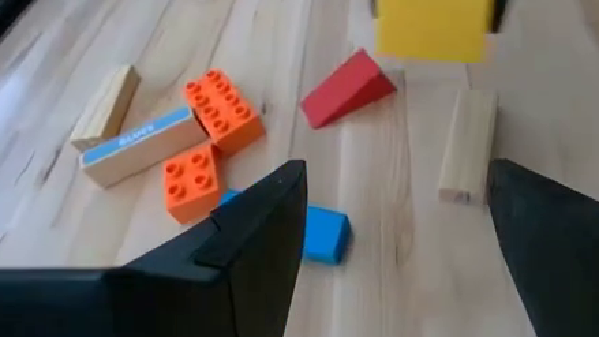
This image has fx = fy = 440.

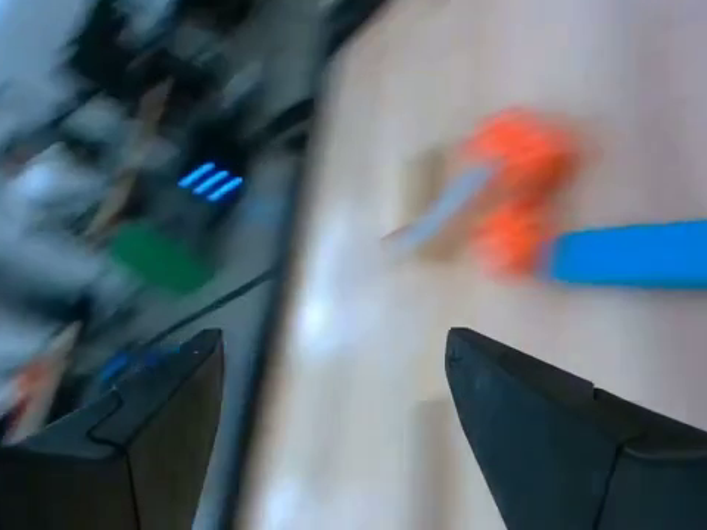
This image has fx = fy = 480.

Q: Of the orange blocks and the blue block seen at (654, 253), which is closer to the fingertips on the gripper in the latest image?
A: the blue block
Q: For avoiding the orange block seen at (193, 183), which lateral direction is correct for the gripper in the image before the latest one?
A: right
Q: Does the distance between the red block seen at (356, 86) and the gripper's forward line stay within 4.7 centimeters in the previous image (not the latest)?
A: yes
